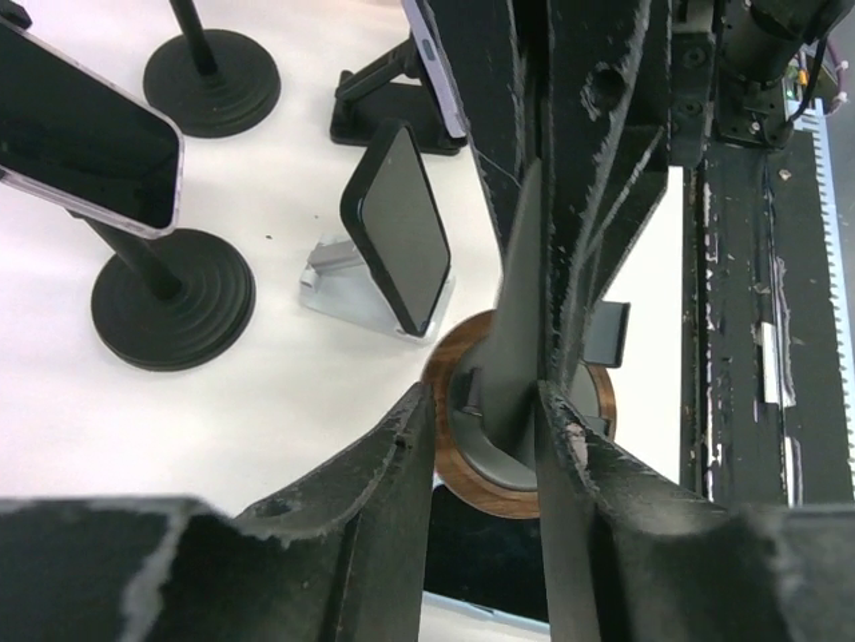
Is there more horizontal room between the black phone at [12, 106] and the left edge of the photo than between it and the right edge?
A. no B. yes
A.
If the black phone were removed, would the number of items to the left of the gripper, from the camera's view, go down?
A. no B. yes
B.
